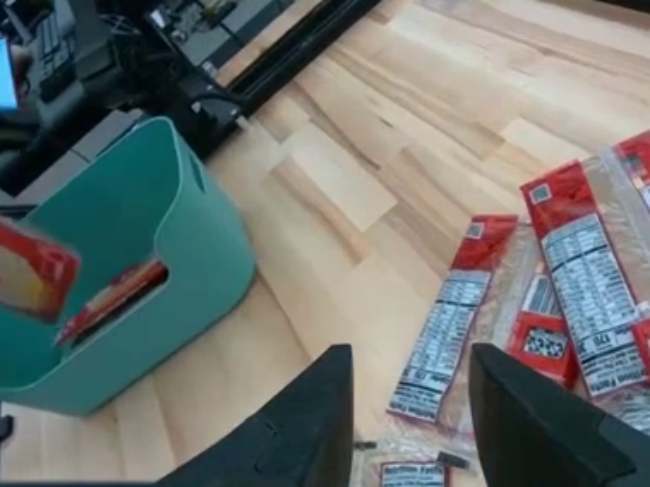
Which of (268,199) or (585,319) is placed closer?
(585,319)

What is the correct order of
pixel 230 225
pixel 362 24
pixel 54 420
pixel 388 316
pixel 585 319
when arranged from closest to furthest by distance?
pixel 585 319 → pixel 388 316 → pixel 230 225 → pixel 54 420 → pixel 362 24

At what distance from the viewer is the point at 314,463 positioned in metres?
0.062

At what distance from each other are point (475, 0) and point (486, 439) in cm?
59.8

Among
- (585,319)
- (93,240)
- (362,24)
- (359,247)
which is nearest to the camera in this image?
(585,319)

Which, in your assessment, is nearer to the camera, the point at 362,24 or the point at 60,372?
the point at 60,372

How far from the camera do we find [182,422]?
46.3 centimetres

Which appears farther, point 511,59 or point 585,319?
point 511,59

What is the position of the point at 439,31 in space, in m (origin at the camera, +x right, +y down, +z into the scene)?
(0.124, -0.226, 0.596)

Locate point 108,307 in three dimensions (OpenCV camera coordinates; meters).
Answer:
(-0.200, 0.060, 0.529)

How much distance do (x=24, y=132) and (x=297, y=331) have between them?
0.979 feet

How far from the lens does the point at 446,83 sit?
53.8cm

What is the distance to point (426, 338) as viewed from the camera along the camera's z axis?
0.373 meters

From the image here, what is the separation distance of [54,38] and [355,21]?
0.711 m

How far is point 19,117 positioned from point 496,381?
0.518m

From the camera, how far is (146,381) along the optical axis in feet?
1.707

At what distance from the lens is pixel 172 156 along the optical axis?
577 millimetres

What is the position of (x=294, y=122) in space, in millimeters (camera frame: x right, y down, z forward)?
(-34, -138, 650)

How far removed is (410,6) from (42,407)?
576 millimetres

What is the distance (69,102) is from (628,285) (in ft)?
3.037

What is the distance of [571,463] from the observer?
0.201ft

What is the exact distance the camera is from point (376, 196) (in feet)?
1.623

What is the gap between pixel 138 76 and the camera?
0.641m
